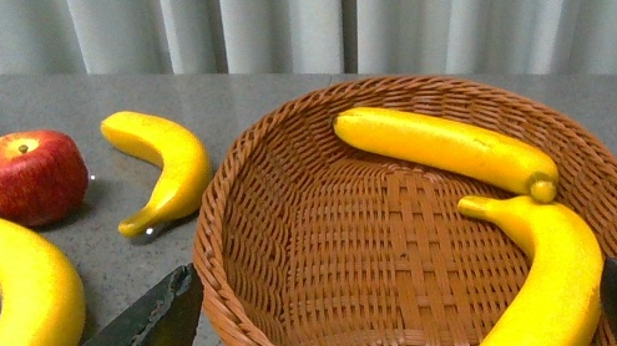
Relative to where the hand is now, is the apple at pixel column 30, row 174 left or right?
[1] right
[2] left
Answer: 2
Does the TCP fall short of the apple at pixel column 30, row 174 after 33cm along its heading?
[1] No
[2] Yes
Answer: 1
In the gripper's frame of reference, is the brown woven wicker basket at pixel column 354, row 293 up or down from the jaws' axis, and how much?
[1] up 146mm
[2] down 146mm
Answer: 2
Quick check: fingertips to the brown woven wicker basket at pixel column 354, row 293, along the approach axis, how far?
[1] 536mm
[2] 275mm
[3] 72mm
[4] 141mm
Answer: 4
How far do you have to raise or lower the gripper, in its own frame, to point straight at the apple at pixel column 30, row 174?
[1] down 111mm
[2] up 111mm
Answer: 1
